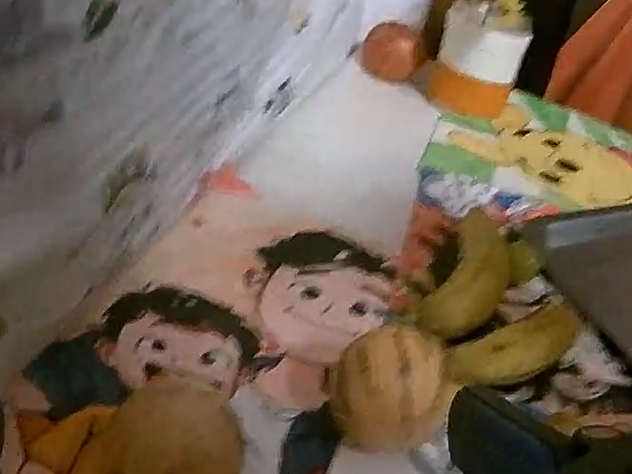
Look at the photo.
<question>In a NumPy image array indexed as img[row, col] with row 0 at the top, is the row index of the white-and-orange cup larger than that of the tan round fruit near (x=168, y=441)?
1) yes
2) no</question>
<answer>2</answer>
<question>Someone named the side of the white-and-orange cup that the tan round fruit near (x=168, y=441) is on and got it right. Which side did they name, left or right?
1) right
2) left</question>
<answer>2</answer>
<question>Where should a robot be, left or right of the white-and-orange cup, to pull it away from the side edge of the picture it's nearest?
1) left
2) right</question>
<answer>1</answer>
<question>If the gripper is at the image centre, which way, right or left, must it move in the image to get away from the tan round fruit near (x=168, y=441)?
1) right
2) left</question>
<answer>1</answer>
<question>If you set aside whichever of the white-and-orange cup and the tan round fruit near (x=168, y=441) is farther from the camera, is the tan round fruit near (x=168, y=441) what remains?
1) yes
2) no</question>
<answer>1</answer>
